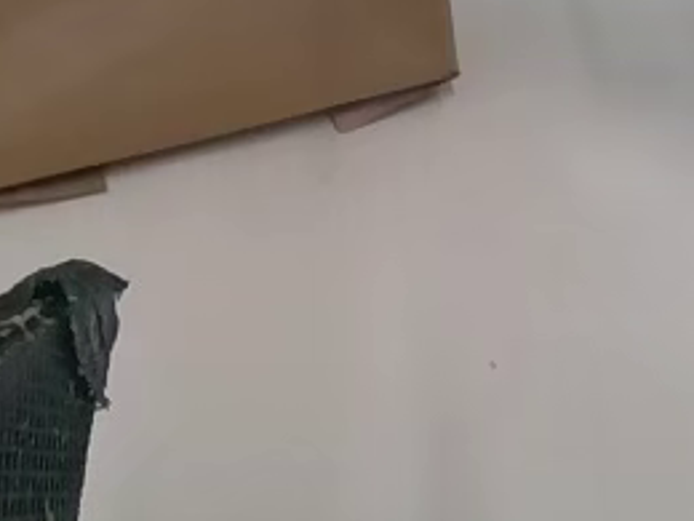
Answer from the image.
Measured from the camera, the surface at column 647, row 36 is 44.5 cm away.
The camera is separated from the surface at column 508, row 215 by 35.9 cm.
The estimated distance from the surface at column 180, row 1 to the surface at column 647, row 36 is 20.2 cm.
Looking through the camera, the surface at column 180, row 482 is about 28.1 cm away.
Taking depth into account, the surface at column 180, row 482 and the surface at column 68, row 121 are 15.5 cm apart.
